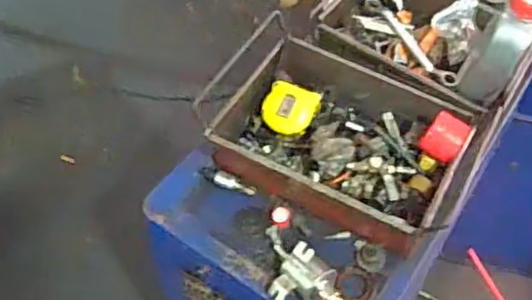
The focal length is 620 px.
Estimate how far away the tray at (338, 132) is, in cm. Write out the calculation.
Opposite edges: (193, 101), (445, 225)
Actual size ≈ 41.9 cm
Apparent size = √((445 − 193)² + (225 − 101)²) = 281 px
Distance = focal length × actual size / apparent size = 620 × 41.9 / 281 = 92.4 cm
